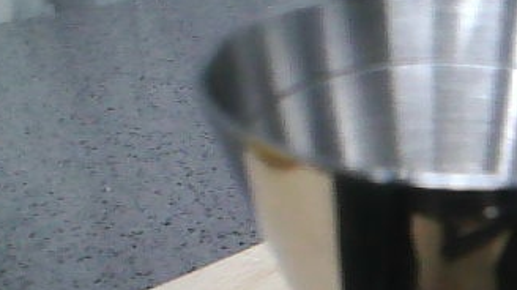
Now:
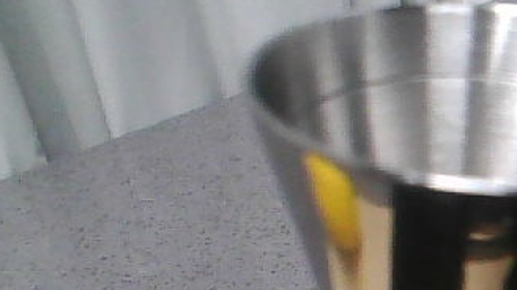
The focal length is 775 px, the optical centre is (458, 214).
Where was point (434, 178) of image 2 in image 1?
moved
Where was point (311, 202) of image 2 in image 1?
moved
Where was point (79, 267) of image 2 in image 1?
[80, 114]
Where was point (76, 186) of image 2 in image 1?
[85, 38]
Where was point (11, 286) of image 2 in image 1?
out of view
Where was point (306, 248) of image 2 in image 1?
moved
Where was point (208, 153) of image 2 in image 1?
[240, 24]
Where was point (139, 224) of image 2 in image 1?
[155, 81]
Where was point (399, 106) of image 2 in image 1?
moved
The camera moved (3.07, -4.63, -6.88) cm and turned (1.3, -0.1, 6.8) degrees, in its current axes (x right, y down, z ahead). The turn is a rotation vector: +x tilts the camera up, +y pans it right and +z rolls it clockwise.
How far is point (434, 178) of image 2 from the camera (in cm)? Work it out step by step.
Same point in image 1: it moved, so can't triangulate
Depth: about 5.7 cm
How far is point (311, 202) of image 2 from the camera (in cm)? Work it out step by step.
Same point in image 1: it moved, so can't triangulate
Depth: about 6.6 cm
